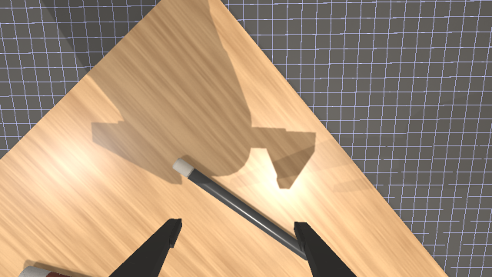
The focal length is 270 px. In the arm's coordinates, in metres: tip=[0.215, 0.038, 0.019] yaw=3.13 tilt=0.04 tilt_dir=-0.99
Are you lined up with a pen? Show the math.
Pen: pixel (238, 206)
Where the gripper would land: (240, 202)
Offset right in the image ~ -0.001 m
Offset up in the image ~ -0.002 m
Image right, in the arm's axes = (cos(yaw), sin(yaw)) = (cos(3.13), sin(3.13)) = (-1.000, 0.012)
Image up, in the arm's axes = (-sin(yaw), cos(yaw)) = (-0.012, -1.000)
Move = offset right * image right + offset up * image up = -0.001 * (-1.000, 0.012) + (-0.002) * (-0.012, -1.000) = (0.001, 0.002) m
Goal = tip + move = (0.215, 0.038) + (0.001, 0.002) = (0.216, 0.040) m
Length of the move = sqrt(0.001**2 + 0.002**2) = 0.002 m
Lined up (within 0.02 m)? 0.002 < 0.02, so yes
